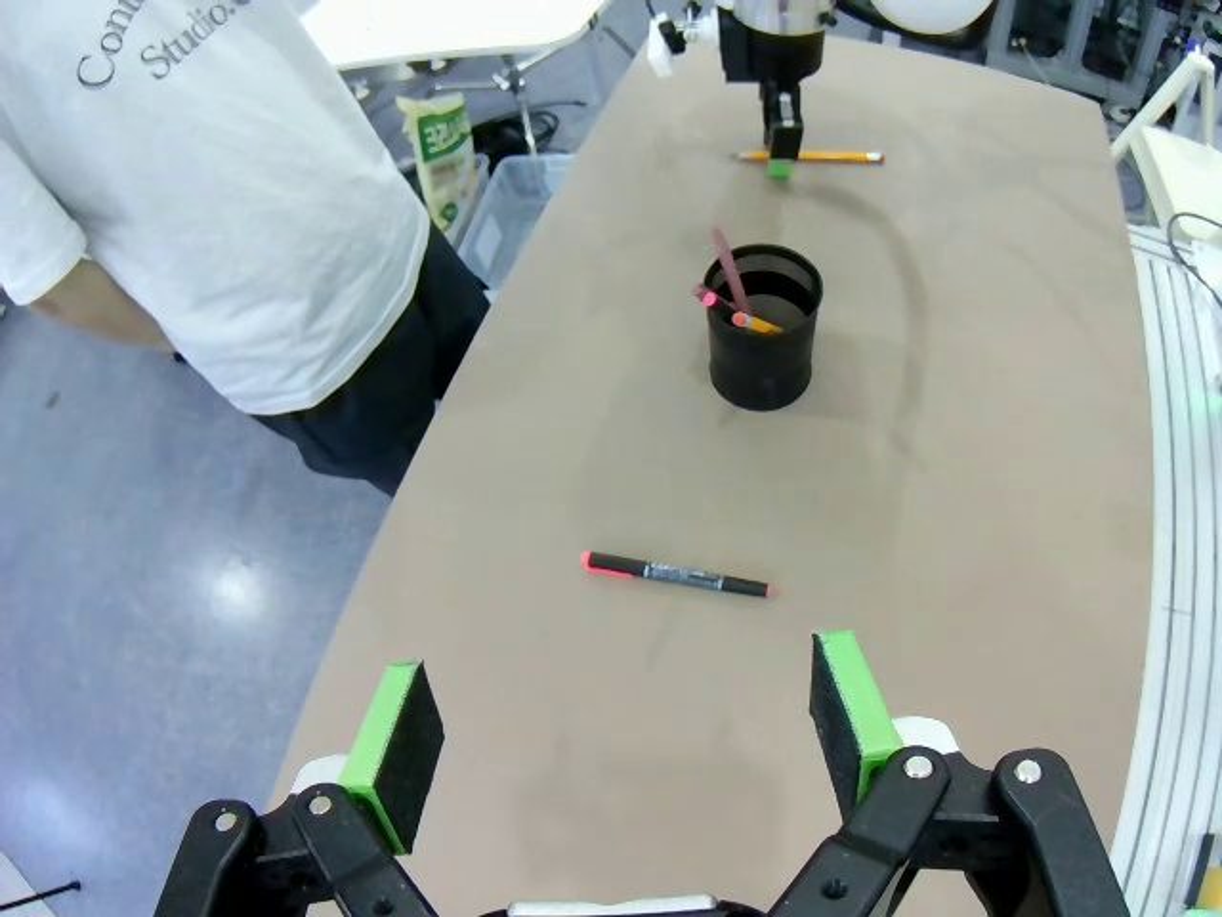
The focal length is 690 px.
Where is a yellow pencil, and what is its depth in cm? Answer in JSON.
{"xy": [749, 153], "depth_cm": 65.7}
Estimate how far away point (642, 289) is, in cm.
60.1
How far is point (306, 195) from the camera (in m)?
0.620
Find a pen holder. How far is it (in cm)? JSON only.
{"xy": [760, 371], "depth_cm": 48.6}
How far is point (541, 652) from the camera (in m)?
0.477
